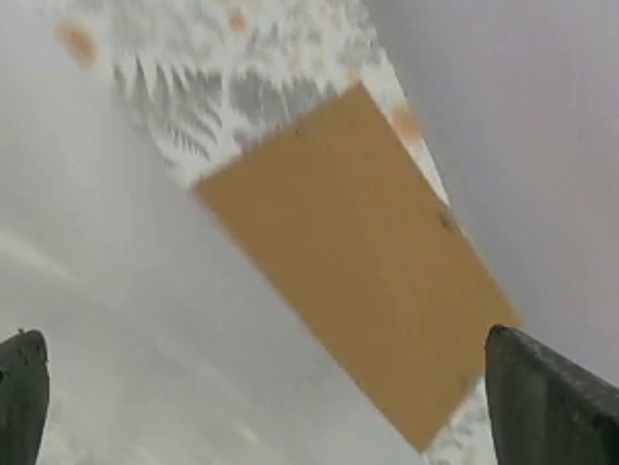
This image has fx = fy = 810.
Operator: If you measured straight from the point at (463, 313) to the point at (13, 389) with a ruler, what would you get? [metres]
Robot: 0.702
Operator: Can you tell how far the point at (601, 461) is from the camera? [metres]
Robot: 0.099
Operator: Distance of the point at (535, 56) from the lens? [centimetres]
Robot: 81.1
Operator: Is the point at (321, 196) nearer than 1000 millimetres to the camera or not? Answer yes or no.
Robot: Yes.
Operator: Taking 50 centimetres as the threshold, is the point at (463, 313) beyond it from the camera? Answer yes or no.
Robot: Yes.
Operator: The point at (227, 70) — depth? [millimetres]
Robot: 722
